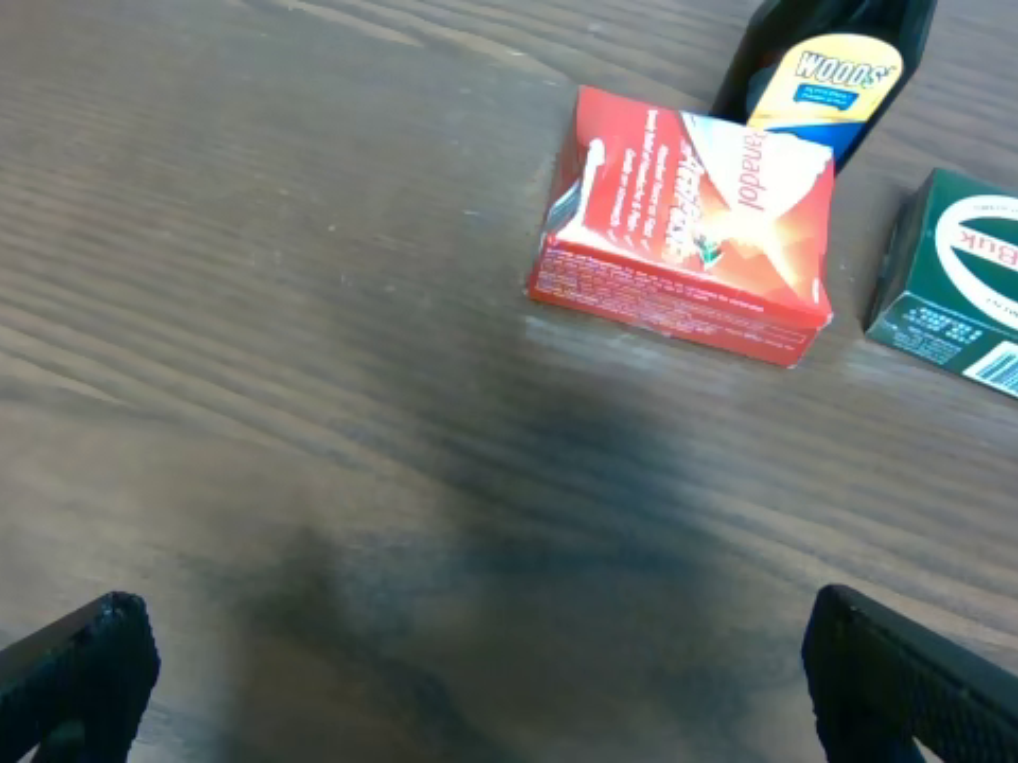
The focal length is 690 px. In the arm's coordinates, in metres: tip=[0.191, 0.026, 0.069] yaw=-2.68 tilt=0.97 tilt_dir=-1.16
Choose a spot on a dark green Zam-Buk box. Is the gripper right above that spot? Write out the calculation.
Dark green Zam-Buk box: pixel (1002, 282)
Where the gripper would land: (430, 688)
Offset right in the image ≈ 0.169 m
Offset up in the image ≈ 0.113 m
Image right, in the arm's axes = (cos(yaw), sin(yaw)) = (cos(-2.68), sin(-2.68)) = (-0.895, -0.445)
Image up, in the arm's axes = (-sin(yaw), cos(yaw)) = (0.445, -0.895)
Move = offset right × image right + offset up × image up = 0.169 × (-0.895, -0.445) + 0.113 × (0.445, -0.895) = (-0.101, -0.176) m
Goal = tip + move = (0.191, 0.026) + (-0.101, -0.176) = (0.090, -0.150) m
Length of the move = √((-0.101)² + (-0.176)²) = 0.203 m
Lined up (within 0.02 m)? 0.203 ≥ 0.02, so no
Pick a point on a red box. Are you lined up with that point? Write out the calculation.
Red box: pixel (681, 251)
Where the gripper would land: (430, 688)
Offset right in the image ≈ 0.066 m
Offset up in the image ≈ 0.113 m
Image right, in the arm's axes = (cos(yaw), sin(yaw)) = (cos(-2.68), sin(-2.68)) = (-0.895, -0.445)
Image up, in the arm's axes = (-sin(yaw), cos(yaw)) = (0.445, -0.895)
Move = offset right × image right + offset up × image up = 0.066 × (-0.895, -0.445) + 0.113 × (0.445, -0.895) = (-0.009, -0.131) m
Goal = tip + move = (0.191, 0.026) + (-0.009, -0.131) = (0.182, -0.105) m
Length of the move = √((-0.009)² + (-0.131)²) = 0.131 m
Lined up (within 0.02 m)? 0.131 ≥ 0.02, so no
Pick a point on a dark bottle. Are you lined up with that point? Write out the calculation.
Dark bottle: pixel (828, 54)
Where the gripper would land: (430, 688)
Offset right in the image ≈ 0.109 m
Offset up in the image ≈ 0.168 m
Image right, in the arm's axes = (cos(yaw), sin(yaw)) = (cos(-2.68), sin(-2.68)) = (-0.895, -0.445)
Image up, in the arm's axes = (-sin(yaw), cos(yaw)) = (0.445, -0.895)
Move = offset right × image right + offset up × image up = 0.109 × (-0.895, -0.445) + 0.168 × (0.445, -0.895) = (-0.023, -0.199) m
Goal = tip + move = (0.191, 0.026) + (-0.023, -0.199) = (0.168, -0.173) m
Length of the move = √((-0.023)² + (-0.199)²) = 0.200 m
Lined up (within 0.02 m)? 0.200 ≥ 0.02, so no
